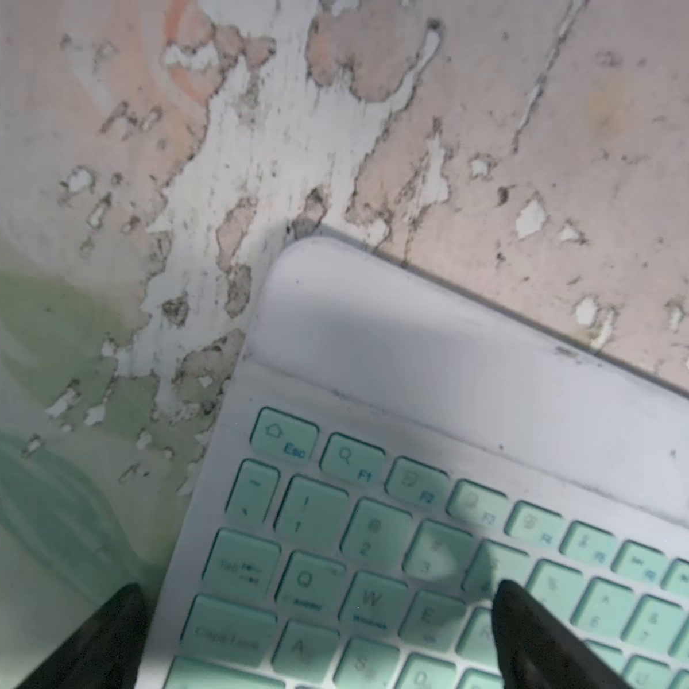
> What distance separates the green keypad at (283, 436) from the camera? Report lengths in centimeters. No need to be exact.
8 cm
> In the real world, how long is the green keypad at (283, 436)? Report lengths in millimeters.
14 mm
